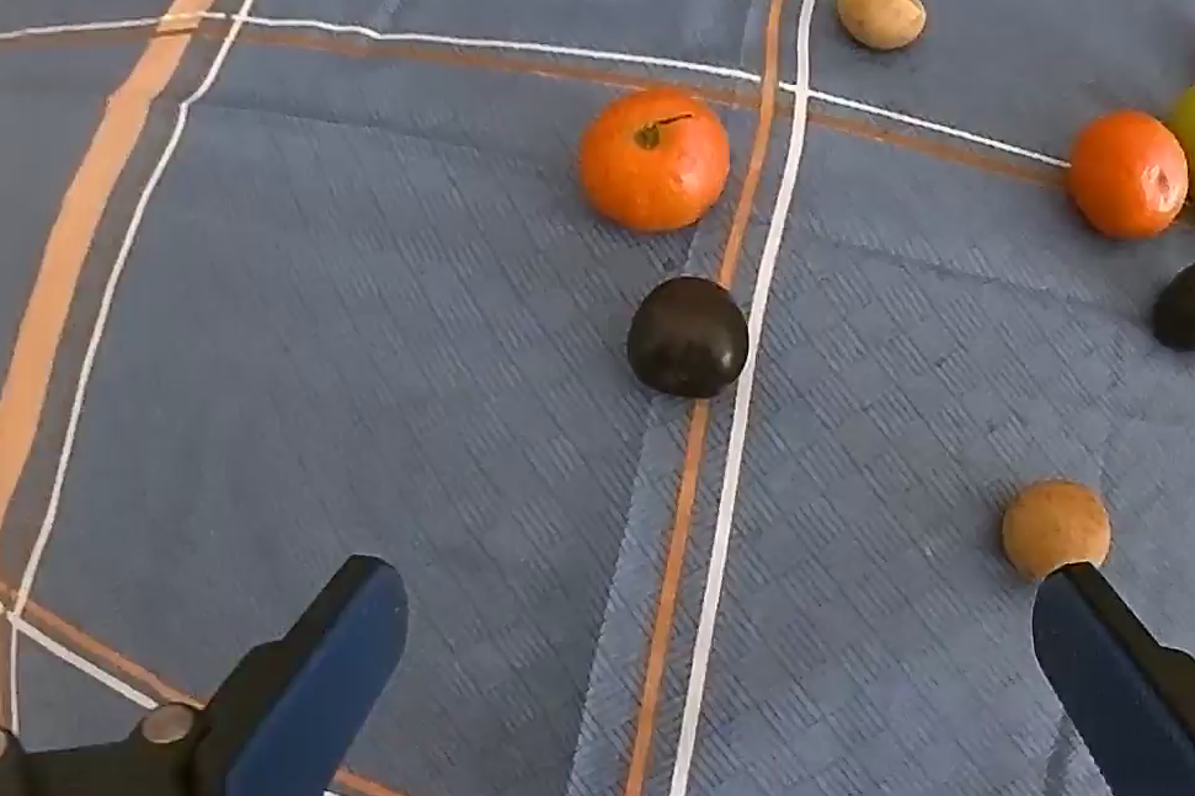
Operator: Hey, the place where the plum seen at (686,337) is: how would the brown fruit seen at (1055,528) have to move to get there, in the camera's left/right, up/down and forward/back?
A) 0.086 m left, then 0.044 m down, then 0.010 m forward B) 0.086 m left, then 0.044 m up, then 0.010 m forward C) 0.086 m right, then 0.044 m up, then 0.010 m forward D) 0.086 m right, then 0.044 m down, then 0.010 m forward
Robot: B
Operator: Is the plum less wide than 0.04 m?
A) No B) Yes
Robot: B
